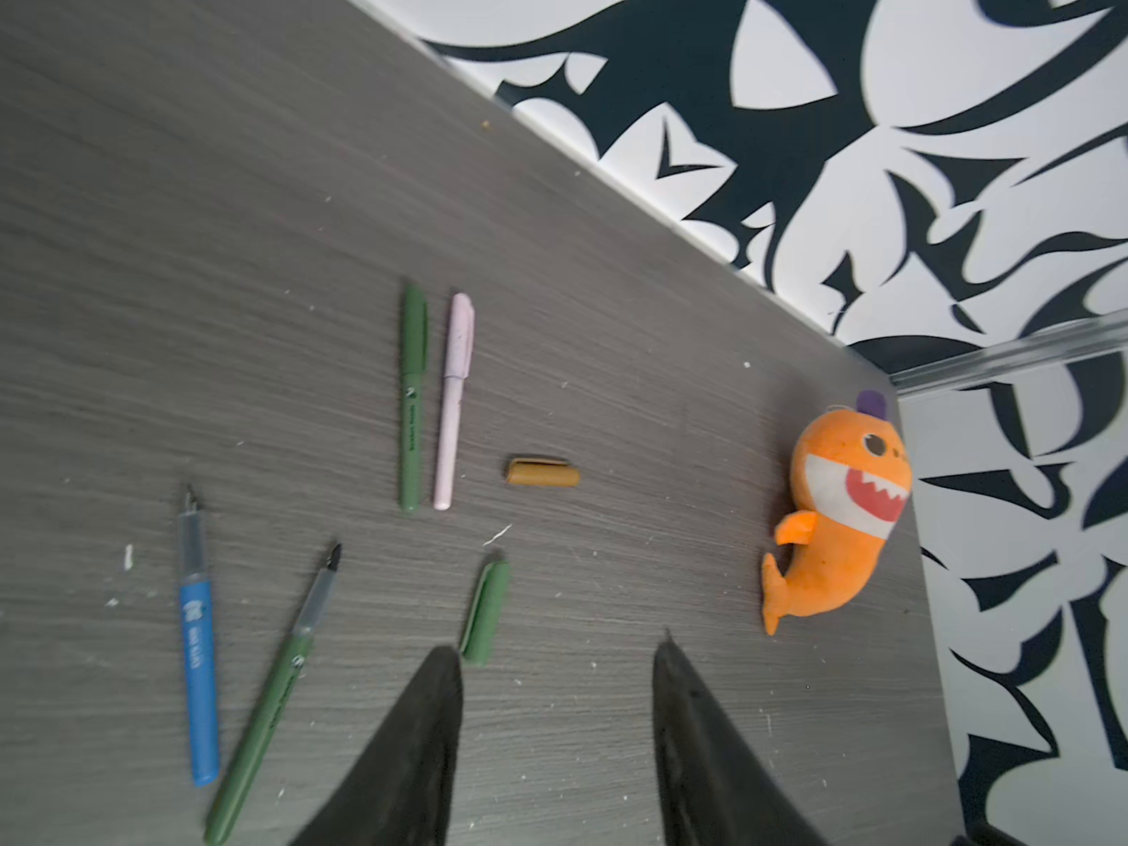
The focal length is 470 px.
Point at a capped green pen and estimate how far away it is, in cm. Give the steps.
Pixel: (412, 395)
Edges: (412, 510), (413, 285)
Size in pixels = sqrt((413 - 412)**2 + (510 - 285)**2) = 225 px
Actual size ~ 13.9 cm
Depth = focal length * actual size / size in pixels = 470 * 13.9 / 225 = 29.0 cm
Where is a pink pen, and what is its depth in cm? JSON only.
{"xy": [454, 404], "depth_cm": 31.0}
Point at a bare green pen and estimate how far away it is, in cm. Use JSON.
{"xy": [278, 682], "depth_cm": 23.0}
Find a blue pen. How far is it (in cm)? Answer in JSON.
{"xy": [198, 644], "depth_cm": 21.3}
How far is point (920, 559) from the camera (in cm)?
67.2
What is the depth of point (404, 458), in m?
0.288
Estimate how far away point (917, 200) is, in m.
0.503
